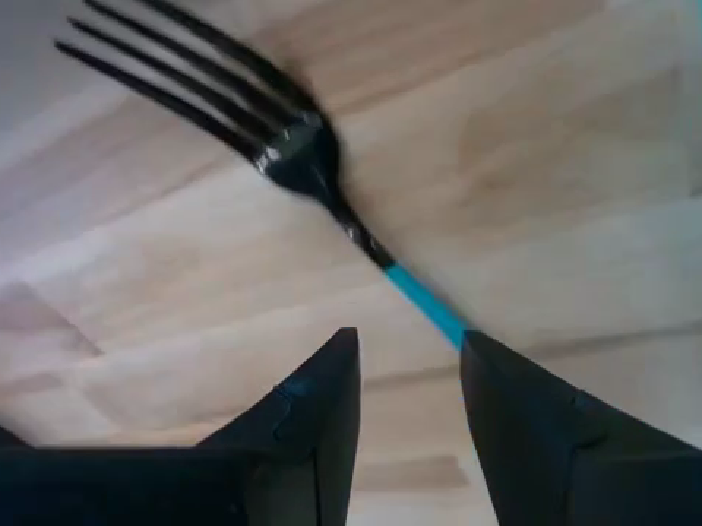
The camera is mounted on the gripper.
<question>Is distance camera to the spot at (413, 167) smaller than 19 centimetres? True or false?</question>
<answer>True.</answer>
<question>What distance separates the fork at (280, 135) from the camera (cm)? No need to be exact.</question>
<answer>~10 centimetres.</answer>
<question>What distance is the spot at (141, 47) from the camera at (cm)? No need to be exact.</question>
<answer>~9 centimetres.</answer>
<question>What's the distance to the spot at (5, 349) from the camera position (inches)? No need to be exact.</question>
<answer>~7 inches.</answer>
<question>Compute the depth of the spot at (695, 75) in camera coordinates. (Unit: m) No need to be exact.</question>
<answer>~0.08 metres.</answer>
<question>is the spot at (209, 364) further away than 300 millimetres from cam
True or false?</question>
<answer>False.</answer>
